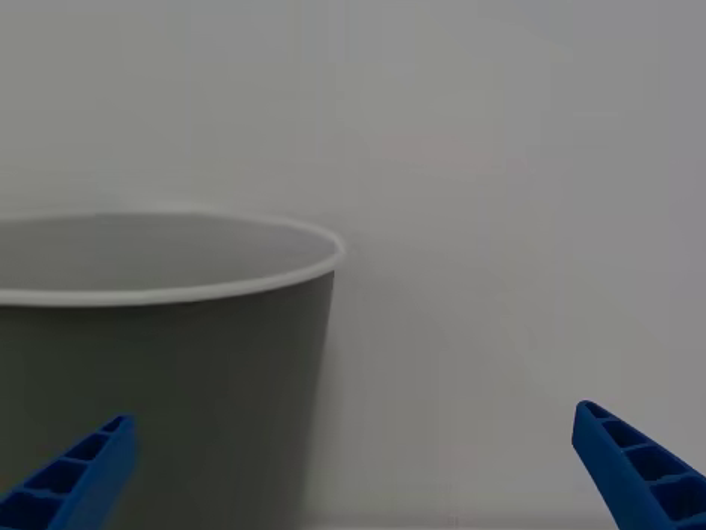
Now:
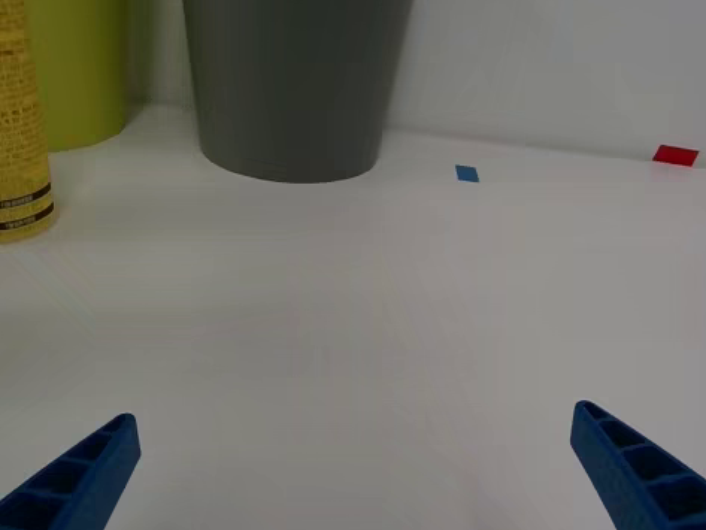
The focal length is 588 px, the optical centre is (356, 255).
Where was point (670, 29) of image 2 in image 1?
[673, 368]
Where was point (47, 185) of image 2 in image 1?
out of view
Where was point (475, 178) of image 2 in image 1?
out of view
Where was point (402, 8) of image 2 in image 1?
[292, 458]
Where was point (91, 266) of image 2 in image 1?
out of view
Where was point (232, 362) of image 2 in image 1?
out of view
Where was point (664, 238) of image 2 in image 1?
out of view
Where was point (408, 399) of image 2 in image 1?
out of view
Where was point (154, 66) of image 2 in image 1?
out of view
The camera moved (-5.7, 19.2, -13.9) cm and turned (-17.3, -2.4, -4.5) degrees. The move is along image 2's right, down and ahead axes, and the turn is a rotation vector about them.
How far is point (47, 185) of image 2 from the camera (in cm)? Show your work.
Same point in image 1: out of view, so can't triangulate
Estimated depth ≈ 34.9 cm
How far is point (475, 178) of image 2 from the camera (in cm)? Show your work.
Same point in image 1: out of view, so can't triangulate
Estimated depth ≈ 51.9 cm
